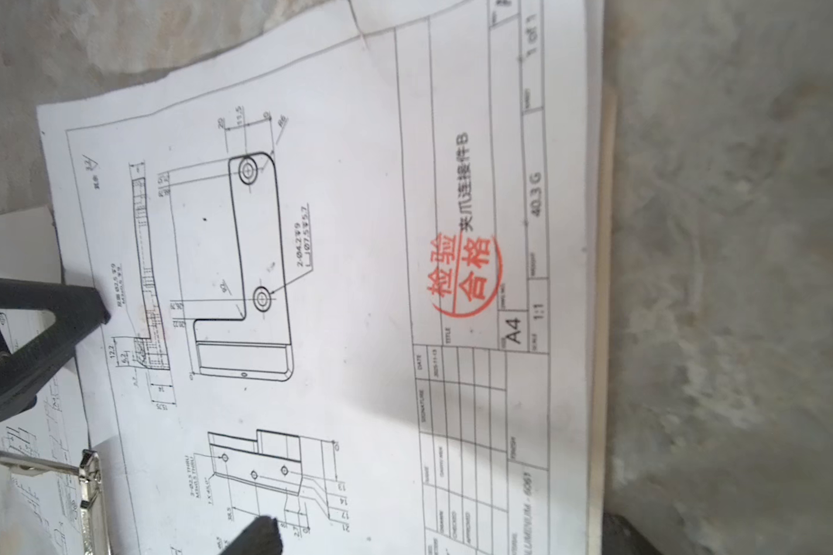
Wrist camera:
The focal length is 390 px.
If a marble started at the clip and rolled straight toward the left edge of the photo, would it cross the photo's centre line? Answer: No.
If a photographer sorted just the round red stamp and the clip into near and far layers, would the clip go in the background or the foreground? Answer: The background.
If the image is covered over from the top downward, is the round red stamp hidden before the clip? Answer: Yes.
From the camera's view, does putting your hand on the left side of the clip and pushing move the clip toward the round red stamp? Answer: Yes.
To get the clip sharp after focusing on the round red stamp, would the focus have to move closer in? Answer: No.
